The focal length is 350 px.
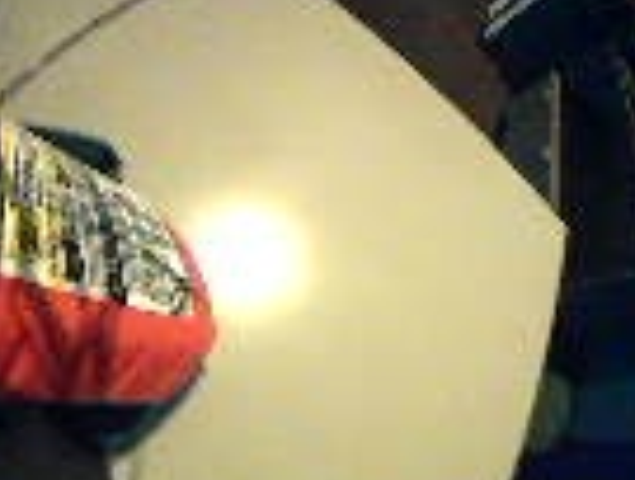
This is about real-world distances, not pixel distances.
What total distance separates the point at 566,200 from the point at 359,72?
1392 millimetres

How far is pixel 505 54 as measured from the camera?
2.324m

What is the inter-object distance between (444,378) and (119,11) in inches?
26.12

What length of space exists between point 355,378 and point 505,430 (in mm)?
279

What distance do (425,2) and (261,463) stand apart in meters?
3.103

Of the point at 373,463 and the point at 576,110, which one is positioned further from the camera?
the point at 576,110

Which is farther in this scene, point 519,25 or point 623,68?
point 519,25

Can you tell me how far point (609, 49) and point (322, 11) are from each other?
2006 mm

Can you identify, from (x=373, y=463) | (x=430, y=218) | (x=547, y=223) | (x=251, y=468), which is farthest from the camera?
(x=547, y=223)

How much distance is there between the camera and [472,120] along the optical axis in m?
2.139

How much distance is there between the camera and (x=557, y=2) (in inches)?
70.41

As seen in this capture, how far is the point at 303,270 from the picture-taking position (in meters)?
0.405

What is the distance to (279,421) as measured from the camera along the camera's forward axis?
34.1 cm

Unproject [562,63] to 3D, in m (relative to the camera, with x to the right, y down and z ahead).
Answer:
(1.647, -1.268, 1.971)

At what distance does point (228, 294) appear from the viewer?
0.364 meters

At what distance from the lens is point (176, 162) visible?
384mm

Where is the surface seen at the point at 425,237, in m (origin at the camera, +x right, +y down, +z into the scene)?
(0.154, -0.005, 0.493)

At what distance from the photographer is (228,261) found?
0.374 m

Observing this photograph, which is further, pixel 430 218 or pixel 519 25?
pixel 519 25

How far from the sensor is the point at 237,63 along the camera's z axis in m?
0.458

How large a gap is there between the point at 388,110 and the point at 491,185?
0.236 m

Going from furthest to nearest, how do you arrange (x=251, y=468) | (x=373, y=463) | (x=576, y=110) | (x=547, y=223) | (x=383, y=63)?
(x=576, y=110) → (x=547, y=223) → (x=383, y=63) → (x=373, y=463) → (x=251, y=468)

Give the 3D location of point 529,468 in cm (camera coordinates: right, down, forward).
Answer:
(93.8, 103.5, 123.6)
